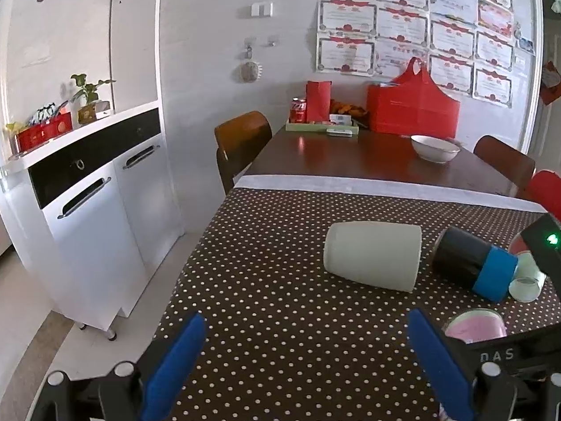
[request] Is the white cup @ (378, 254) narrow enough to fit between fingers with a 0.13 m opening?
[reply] Yes
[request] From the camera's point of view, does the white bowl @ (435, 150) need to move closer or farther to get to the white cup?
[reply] closer
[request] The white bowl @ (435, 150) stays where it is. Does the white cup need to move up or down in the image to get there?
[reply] up
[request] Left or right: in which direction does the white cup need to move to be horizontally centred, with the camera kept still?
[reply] left
